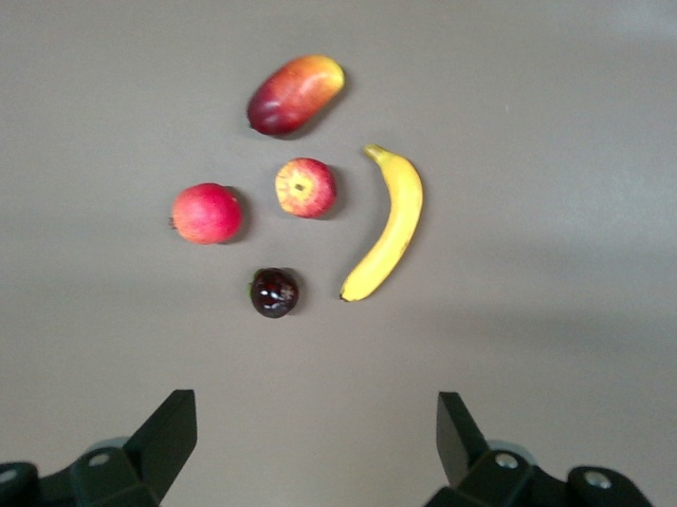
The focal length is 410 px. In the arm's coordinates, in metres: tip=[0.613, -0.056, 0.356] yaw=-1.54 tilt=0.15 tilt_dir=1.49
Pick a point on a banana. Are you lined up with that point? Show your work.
Banana: at (372, 269)
Going straight down, the gripper lands at: (374, 289)
Offset right in the picture ≈ 0.000 m
Offset up in the picture ≈ 0.025 m
Picture right, in the arm's axes = (cos(yaw), sin(yaw)) = (cos(-1.54), sin(-1.54)) = (0.031, -1.000)
Picture up, in the arm's axes = (-sin(yaw), cos(yaw)) = (1.000, 0.031)
Move = offset right × picture right + offset up × picture up = 0.000 × (0.031, -1.000) + 0.025 × (1.000, 0.031) = (0.025, 0.001) m
New position = tip + move = (0.613, -0.056) + (0.025, 0.001) = (0.638, -0.055) m
Length of the move = √(0.025² + 0.001²) = 0.025 m
Lined up (within 0.02 m)? 0.025 ≥ 0.02, so no
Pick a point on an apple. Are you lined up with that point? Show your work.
Apple: at (304, 182)
Going straight down, the gripper lands at: (374, 289)
Offset right in the picture ≈ -0.072 m
Offset up in the picture ≈ 0.125 m
Picture right, in the arm's axes = (cos(yaw), sin(yaw)) = (cos(-1.54), sin(-1.54)) = (0.031, -1.000)
Picture up, in the arm's axes = (-sin(yaw), cos(yaw)) = (1.000, 0.031)
Move = offset right × picture right + offset up × picture up = -0.072 × (0.031, -1.000) + 0.125 × (1.000, 0.031) = (0.123, 0.076) m
New position = tip + move = (0.613, -0.056) + (0.123, 0.076) = (0.736, 0.020) m
Length of the move = √(0.123² + 0.076²) = 0.145 m
Lined up (within 0.02 m)? 0.145 ≥ 0.02, so no
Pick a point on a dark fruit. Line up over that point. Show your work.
Dark fruit: at (273, 293)
Going straight down, the gripper lands at: (374, 289)
Offset right in the picture ≈ -0.117 m
Offset up in the picture ≈ -0.001 m
Picture right, in the arm's axes = (cos(yaw), sin(yaw)) = (cos(-1.54), sin(-1.54)) = (0.031, -1.000)
Picture up, in the arm's axes = (-sin(yaw), cos(yaw)) = (1.000, 0.031)
Move = offset right × picture right + offset up × picture up = -0.117 × (0.031, -1.000) + (-0.001) × (1.000, 0.031) = (-0.005, 0.117) m
New position = tip + move = (0.613, -0.056) + (-0.005, 0.117) = (0.608, 0.061) m
Length of the move = √((-0.005)² + 0.117²) = 0.117 m
Lined up already (within 0.02 m)? 0.117 ≥ 0.02, so no
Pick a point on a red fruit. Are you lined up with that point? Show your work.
Red fruit: at (205, 210)
Going straight down, the gripper lands at: (374, 289)
Offset right in the picture ≈ -0.188 m
Offset up in the picture ≈ 0.097 m
Picture right, in the arm's axes = (cos(yaw), sin(yaw)) = (cos(-1.54), sin(-1.54)) = (0.031, -1.000)
Picture up, in the arm's axes = (-sin(yaw), cos(yaw)) = (1.000, 0.031)
Move = offset right × picture right + offset up × picture up = -0.188 × (0.031, -1.000) + 0.097 × (1.000, 0.031) = (0.091, 0.191) m
New position = tip + move = (0.613, -0.056) + (0.091, 0.191) = (0.704, 0.135) m
Length of the move = √(0.091² + 0.191²) = 0.212 m
Lined up (within 0.02 m)? 0.212 ≥ 0.02, so no
